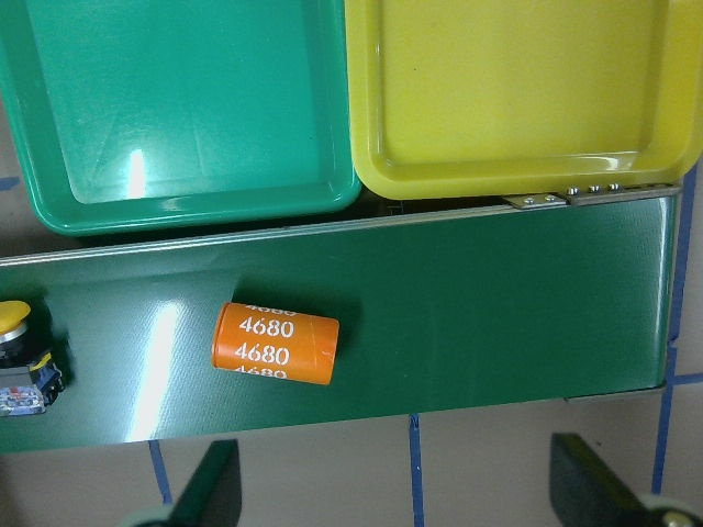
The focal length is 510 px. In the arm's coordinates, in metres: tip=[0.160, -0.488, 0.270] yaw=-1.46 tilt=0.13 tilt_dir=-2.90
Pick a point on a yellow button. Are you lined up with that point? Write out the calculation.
Yellow button: at (13, 310)
Where the gripper would land: (365, 278)
Gap right in the image ≈ -0.242 m
Gap up in the image ≈ -0.013 m
Image right, in the arm's axes = (cos(yaw), sin(yaw)) = (cos(-1.46), sin(-1.46)) = (0.111, -0.994)
Image up, in the arm's axes = (-sin(yaw), cos(yaw)) = (0.994, 0.111)
Move = gap right · image right + gap up · image up = -0.242 · (0.111, -0.994) + (-0.013) · (0.994, 0.111) = (-0.040, 0.239) m
Target = tip + move = (0.160, -0.488) + (-0.040, 0.239) = (0.120, -0.249) m
Distance to move = √((-0.040)² + 0.239²) = 0.242 m
Lined up (within 0.02 m)? 0.242 ≥ 0.02, so no
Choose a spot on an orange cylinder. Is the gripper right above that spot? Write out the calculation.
Orange cylinder: at (259, 340)
Where the gripper would land: (365, 278)
Gap right in the image ≈ -0.072 m
Gap up in the image ≈ -0.033 m
Image right, in the arm's axes = (cos(yaw), sin(yaw)) = (cos(-1.46), sin(-1.46)) = (0.111, -0.994)
Image up, in the arm's axes = (-sin(yaw), cos(yaw)) = (0.994, 0.111)
Move = gap right · image right + gap up · image up = -0.072 · (0.111, -0.994) + (-0.033) · (0.994, 0.111) = (-0.041, 0.068) m
Target = tip + move = (0.160, -0.488) + (-0.041, 0.068) = (0.119, -0.420) m
Distance to move = √((-0.041)² + 0.068²) = 0.079 m
Lined up (within 0.02 m)? 0.079 ≥ 0.02, so no
